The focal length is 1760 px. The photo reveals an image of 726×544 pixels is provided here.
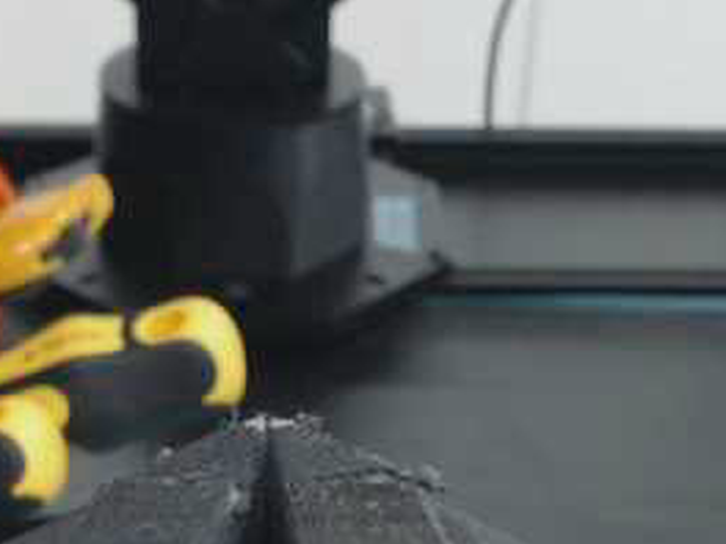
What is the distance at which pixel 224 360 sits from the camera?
39.3cm

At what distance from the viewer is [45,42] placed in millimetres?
1452

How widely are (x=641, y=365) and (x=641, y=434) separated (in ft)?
0.182

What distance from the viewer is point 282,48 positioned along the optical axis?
1.872 feet

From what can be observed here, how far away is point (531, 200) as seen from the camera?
0.882 meters

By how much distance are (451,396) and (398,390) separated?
0.021 metres

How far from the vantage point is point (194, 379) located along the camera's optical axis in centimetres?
39.1

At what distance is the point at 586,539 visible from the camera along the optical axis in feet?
2.041

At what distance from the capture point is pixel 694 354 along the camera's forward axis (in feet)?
2.448

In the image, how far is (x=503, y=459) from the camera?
2.187 ft

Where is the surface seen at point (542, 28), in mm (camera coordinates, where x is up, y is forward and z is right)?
(204, 1500, 151)

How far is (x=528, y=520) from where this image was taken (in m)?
0.631

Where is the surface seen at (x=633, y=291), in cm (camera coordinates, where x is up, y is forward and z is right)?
(-0.9, 78.5, 12.0)

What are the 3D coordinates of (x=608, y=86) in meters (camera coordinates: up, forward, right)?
(0.158, 1.526, 0.210)
